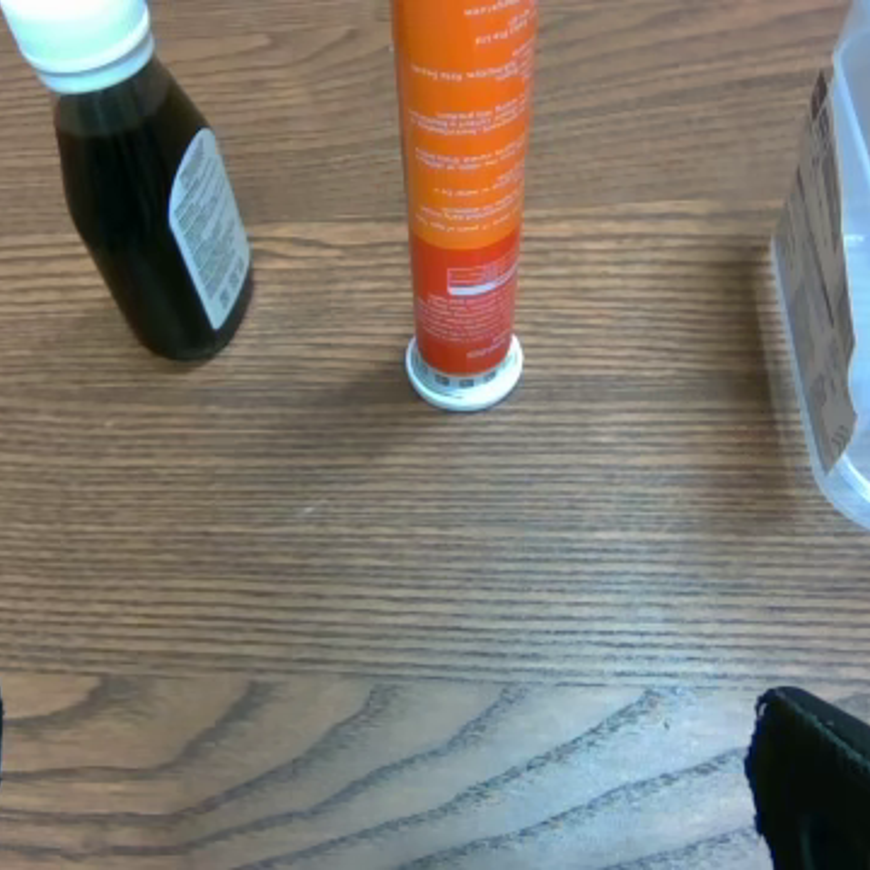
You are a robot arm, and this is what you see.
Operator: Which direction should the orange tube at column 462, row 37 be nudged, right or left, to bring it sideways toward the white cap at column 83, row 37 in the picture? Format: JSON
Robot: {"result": "left"}
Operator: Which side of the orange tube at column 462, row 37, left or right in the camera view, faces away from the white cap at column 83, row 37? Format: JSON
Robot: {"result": "right"}
